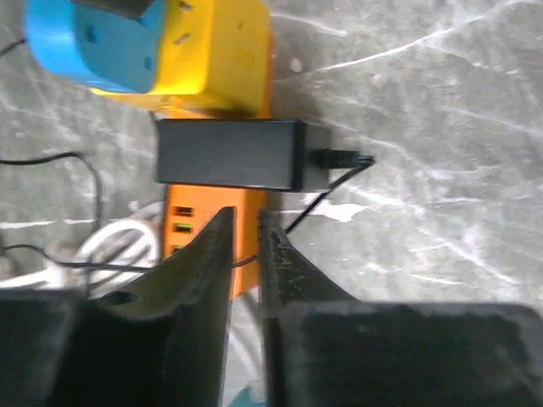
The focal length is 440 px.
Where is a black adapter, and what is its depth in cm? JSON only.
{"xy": [245, 153], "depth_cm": 18.3}
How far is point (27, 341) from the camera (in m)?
0.032
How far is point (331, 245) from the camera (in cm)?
24.4
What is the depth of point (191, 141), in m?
0.193
